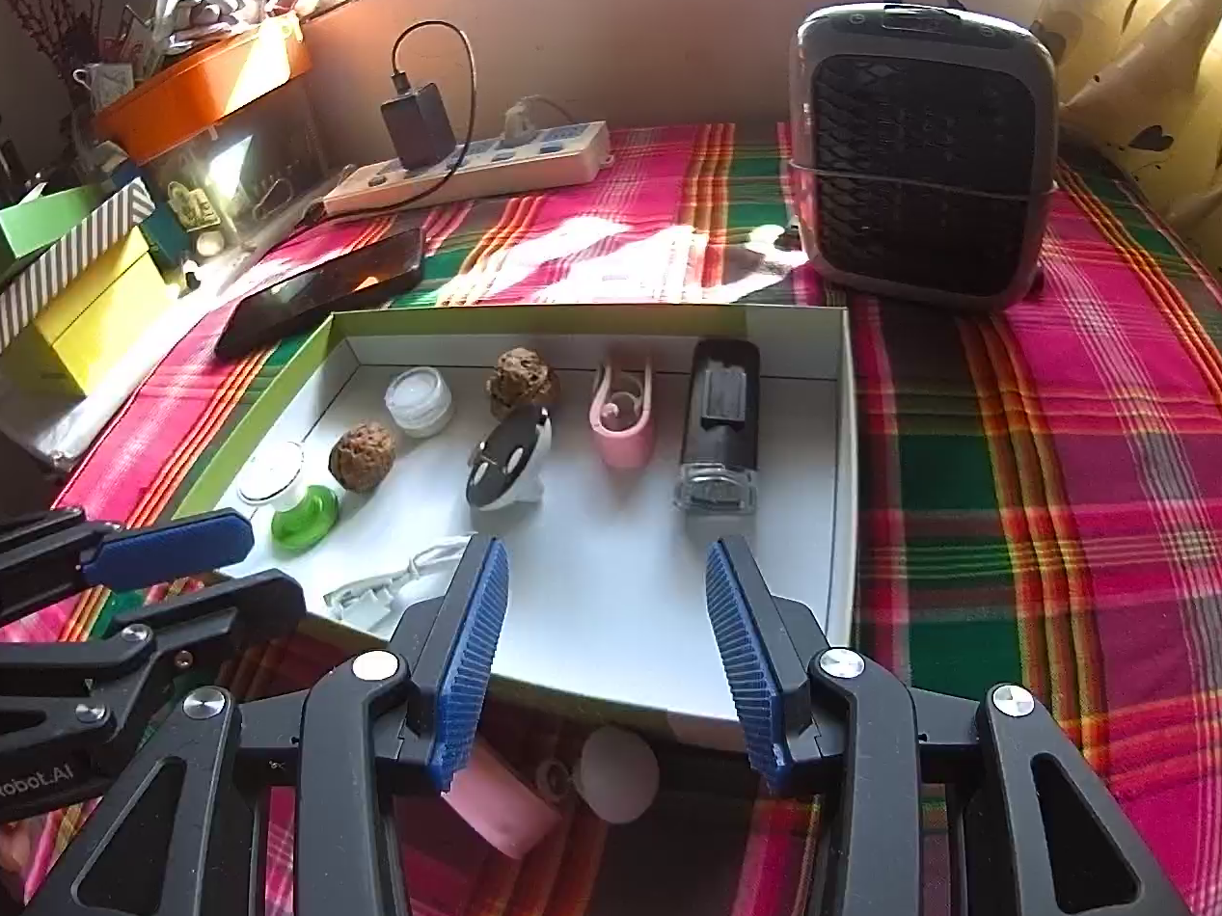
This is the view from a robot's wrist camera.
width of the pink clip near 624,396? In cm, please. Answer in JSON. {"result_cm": 2}
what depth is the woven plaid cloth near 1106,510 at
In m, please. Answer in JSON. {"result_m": 0.15}
